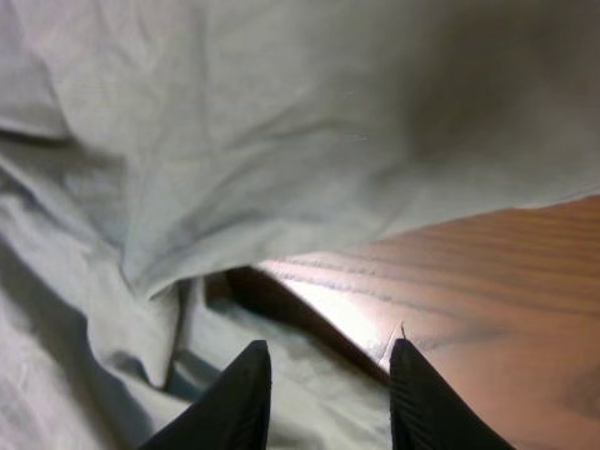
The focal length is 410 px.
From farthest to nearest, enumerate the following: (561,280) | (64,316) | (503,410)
(64,316) > (503,410) > (561,280)

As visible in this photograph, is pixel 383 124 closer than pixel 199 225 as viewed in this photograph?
Yes

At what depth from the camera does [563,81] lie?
0.554ft

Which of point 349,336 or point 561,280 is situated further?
point 349,336

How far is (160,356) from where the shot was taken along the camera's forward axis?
0.24 m

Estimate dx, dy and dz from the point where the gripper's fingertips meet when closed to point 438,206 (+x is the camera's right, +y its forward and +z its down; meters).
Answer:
(0.058, 0.094, -0.043)

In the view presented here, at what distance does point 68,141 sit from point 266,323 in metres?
0.14

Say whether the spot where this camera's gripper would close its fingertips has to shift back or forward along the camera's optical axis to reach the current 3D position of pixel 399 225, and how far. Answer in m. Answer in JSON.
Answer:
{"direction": "forward", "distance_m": 0.101}

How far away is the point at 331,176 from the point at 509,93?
89 mm

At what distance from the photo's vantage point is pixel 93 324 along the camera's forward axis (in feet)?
0.81

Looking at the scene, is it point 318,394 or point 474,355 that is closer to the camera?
point 474,355

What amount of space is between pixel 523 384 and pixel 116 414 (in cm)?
24.4

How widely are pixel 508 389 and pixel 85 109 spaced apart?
26.5cm

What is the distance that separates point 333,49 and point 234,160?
0.07 metres

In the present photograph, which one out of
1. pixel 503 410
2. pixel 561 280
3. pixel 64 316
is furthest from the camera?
pixel 64 316

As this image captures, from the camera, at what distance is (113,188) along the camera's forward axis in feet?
0.74

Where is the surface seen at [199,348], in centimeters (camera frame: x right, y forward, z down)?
(-5.7, 23.8, 7.1)

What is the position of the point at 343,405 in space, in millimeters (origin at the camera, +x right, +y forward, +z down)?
(25, 228, 102)

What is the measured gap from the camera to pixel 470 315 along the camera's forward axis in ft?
0.66

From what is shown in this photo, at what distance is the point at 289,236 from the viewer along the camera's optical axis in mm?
206

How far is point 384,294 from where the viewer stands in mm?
209

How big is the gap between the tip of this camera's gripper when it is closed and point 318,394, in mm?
147

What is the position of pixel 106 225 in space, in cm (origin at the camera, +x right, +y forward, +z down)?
(-10.4, 22.8, 0.0)

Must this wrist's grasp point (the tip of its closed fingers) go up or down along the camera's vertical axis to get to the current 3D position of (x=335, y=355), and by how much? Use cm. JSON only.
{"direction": "down", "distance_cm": 3.8}

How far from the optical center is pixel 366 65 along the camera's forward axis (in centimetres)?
18.6

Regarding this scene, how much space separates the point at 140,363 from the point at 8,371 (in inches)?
3.87

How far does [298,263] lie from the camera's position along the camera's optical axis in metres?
0.22
